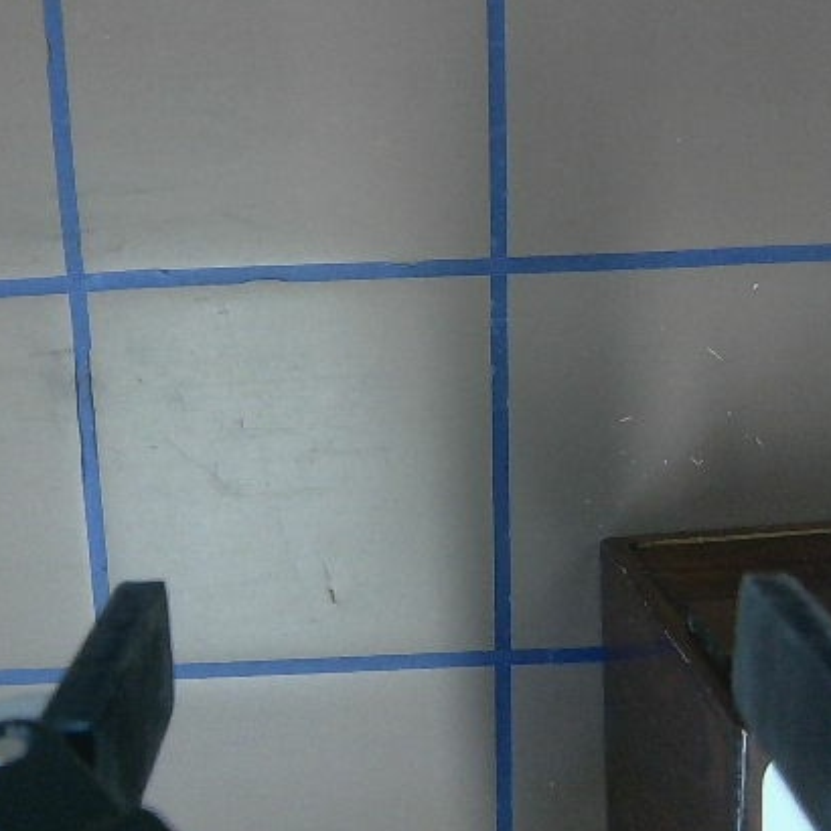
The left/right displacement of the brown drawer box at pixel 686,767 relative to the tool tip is 12cm right.
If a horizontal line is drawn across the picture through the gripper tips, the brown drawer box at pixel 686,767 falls below it.
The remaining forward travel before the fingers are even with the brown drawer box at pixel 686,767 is 23cm.
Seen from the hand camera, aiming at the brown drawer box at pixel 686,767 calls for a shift down.
